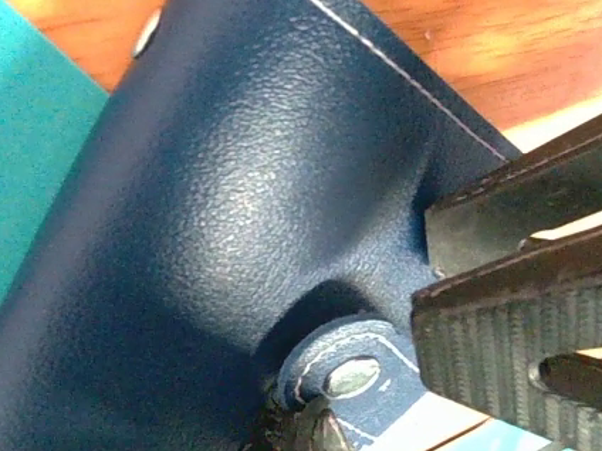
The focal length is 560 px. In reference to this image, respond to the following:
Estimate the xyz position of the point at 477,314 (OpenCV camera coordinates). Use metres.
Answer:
(0.021, 0.010, 0.065)

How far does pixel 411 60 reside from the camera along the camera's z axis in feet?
0.241

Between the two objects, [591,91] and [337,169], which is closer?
[337,169]

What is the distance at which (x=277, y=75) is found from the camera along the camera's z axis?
0.216 ft

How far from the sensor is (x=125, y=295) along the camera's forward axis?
0.071 metres

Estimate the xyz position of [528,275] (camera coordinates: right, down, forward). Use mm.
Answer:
(25, 6, 62)

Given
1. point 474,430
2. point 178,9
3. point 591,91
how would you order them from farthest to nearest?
1. point 474,430
2. point 591,91
3. point 178,9

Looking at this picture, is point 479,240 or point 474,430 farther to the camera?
point 474,430

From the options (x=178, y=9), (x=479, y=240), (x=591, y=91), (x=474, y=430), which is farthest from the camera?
(x=474, y=430)

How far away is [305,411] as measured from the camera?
0.088 metres

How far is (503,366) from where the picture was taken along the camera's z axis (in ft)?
0.221

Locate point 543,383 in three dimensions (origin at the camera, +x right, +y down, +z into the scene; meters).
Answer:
(0.029, 0.019, 0.067)

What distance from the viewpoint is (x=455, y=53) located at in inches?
3.74

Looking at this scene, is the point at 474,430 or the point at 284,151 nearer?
the point at 284,151

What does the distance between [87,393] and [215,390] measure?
19 millimetres

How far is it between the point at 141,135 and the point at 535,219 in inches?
2.29

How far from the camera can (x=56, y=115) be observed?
0.071 meters

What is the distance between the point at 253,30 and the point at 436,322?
41mm

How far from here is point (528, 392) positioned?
2.68 inches

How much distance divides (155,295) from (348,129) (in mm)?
33

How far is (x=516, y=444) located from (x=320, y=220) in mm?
151

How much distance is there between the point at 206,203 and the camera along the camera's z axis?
2.73 inches

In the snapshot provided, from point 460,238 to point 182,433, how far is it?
54mm
